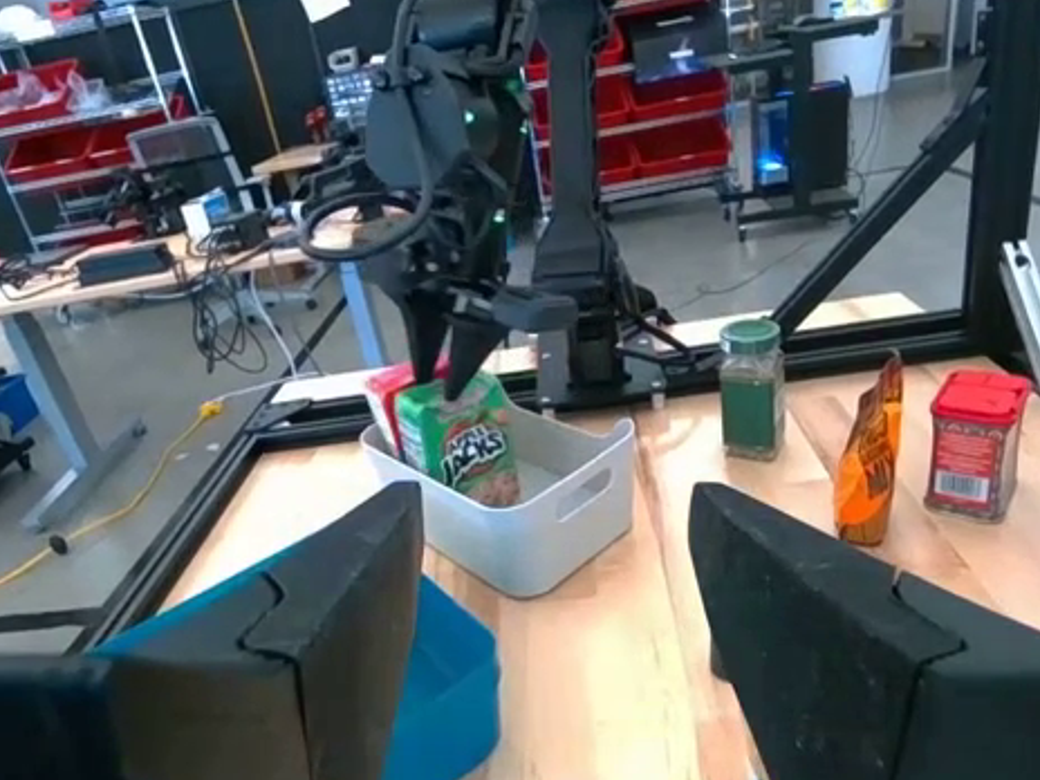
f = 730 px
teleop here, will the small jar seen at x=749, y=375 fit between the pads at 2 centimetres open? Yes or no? No.
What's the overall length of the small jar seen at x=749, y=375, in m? 0.114 metres.
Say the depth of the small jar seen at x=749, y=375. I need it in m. 0.562 metres.
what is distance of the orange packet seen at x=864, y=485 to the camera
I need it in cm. 46.1 centimetres.
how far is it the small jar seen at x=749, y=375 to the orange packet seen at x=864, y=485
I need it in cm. 13.1 centimetres.
